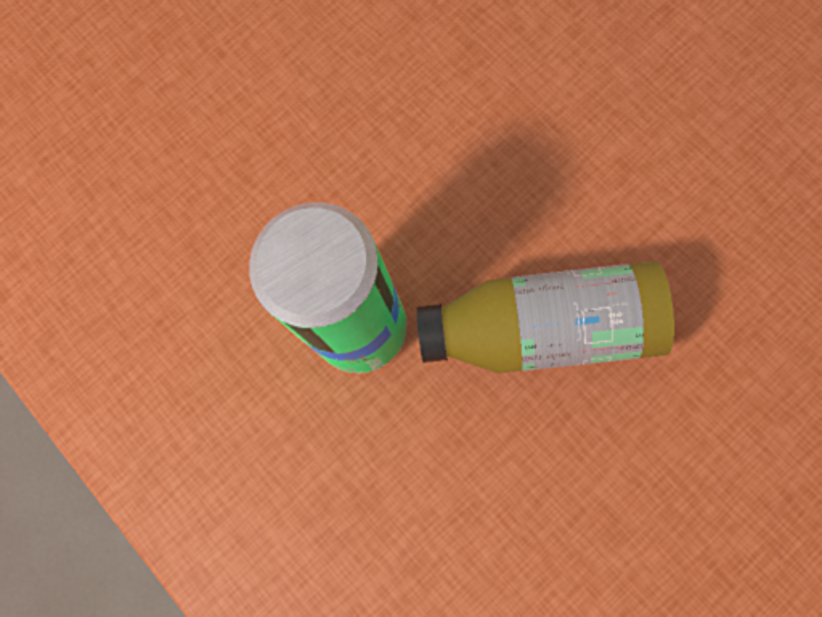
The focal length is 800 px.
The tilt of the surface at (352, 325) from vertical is 0°.
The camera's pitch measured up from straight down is 14°.
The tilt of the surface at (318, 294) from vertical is 90°.
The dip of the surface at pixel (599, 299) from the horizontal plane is 6°.
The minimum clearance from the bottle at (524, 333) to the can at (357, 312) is 0.008 m.
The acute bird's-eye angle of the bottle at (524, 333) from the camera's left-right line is 5°.
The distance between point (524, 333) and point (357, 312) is 0.106 m.
